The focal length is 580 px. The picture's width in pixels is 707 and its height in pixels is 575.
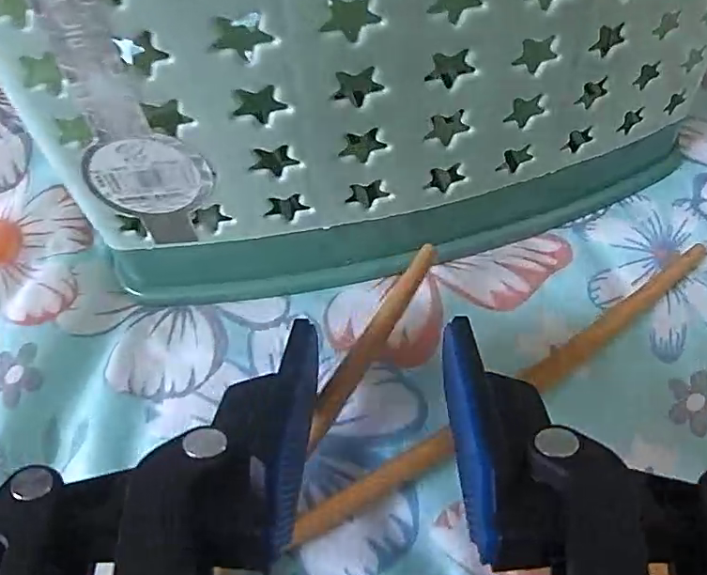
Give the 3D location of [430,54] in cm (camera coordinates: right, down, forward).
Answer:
(1.4, -4.2, 9.8)

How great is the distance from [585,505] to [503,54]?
0.081 meters

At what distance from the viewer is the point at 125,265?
148 mm

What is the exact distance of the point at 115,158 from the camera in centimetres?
10.9

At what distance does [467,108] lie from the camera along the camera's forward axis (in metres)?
0.113

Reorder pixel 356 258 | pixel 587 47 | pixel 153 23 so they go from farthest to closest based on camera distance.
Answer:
pixel 356 258 > pixel 587 47 > pixel 153 23

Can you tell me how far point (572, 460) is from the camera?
0.251 feet

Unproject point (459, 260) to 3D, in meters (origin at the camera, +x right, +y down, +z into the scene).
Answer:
(0.028, -0.007, 0.153)

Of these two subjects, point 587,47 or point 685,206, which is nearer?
point 587,47

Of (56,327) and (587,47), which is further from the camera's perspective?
(56,327)

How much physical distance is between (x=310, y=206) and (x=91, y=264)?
0.074m

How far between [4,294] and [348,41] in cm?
12.6

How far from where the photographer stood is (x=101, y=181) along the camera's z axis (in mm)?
115

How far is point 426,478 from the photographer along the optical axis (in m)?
0.128

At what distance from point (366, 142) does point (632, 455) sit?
0.099 meters

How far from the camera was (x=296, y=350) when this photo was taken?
113 millimetres

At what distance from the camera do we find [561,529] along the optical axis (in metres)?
0.068

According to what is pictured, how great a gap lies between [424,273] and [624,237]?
0.060m

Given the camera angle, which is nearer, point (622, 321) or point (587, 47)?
point (587, 47)

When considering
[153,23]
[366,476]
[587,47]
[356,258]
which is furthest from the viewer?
[356,258]

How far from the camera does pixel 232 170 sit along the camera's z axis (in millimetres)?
117

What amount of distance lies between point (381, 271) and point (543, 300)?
43mm

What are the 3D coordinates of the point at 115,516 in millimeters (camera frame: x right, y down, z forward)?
(-35, 35, 75)
